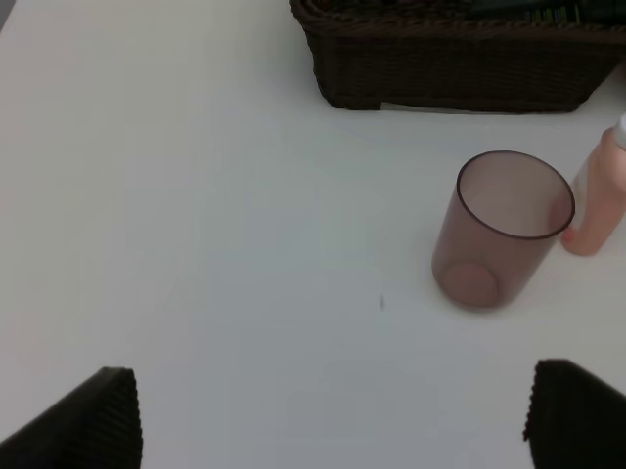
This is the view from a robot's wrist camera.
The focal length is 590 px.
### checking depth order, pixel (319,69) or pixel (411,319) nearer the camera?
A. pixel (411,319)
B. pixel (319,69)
A.

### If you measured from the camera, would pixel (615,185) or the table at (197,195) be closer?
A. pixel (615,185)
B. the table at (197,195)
A.

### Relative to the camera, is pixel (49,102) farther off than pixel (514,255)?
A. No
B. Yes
B.

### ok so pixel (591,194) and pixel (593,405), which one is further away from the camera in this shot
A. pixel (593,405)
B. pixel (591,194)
B.

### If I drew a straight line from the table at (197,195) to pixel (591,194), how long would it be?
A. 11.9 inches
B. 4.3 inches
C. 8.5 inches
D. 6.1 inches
A.

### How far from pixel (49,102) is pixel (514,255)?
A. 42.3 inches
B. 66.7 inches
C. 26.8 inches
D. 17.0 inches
D.

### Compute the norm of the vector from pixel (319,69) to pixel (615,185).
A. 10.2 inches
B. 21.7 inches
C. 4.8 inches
A.

